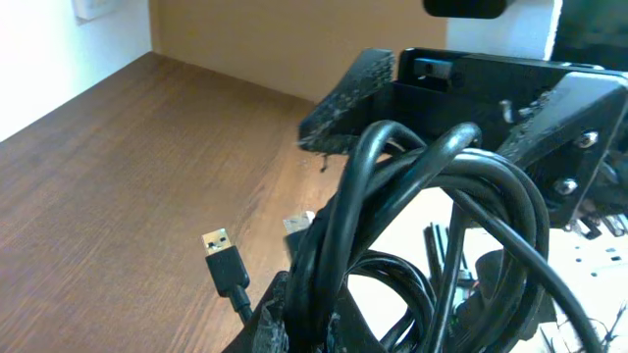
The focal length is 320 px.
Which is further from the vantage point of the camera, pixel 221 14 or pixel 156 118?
pixel 221 14

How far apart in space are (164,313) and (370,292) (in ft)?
0.938

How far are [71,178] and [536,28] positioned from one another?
599mm

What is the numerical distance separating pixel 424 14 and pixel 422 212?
0.444 m

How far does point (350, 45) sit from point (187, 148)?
45.8 cm

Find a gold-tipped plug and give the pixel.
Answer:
[221,246]

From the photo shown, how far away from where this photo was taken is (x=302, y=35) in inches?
30.83

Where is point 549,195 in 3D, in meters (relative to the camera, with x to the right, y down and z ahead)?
(0.102, 0.008, 0.136)

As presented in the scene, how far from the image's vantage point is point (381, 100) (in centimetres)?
19.5

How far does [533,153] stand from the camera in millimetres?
111

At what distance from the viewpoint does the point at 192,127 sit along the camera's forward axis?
662 mm

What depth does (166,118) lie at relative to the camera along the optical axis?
0.663 meters

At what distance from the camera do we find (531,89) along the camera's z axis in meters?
0.143

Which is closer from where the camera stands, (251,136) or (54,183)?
(54,183)

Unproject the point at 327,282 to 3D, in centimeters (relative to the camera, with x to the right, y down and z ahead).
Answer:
(0.3, 2.3, 7.0)

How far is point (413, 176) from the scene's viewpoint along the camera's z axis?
0.245ft

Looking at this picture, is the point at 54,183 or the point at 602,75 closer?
the point at 602,75

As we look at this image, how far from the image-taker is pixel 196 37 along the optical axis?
0.827m
